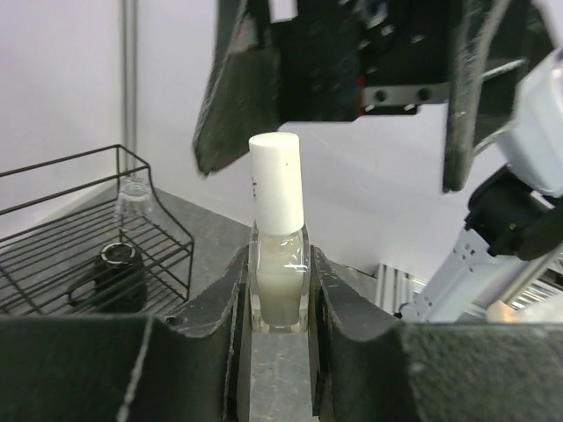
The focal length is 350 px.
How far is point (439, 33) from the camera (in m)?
0.15
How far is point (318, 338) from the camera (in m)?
0.10
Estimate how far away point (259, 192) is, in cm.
10.8
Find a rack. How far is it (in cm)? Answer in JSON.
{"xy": [44, 258], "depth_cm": 64.3}
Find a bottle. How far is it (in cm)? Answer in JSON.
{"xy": [280, 250], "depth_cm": 11.4}
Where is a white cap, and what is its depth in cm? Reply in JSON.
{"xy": [274, 151], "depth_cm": 10.0}
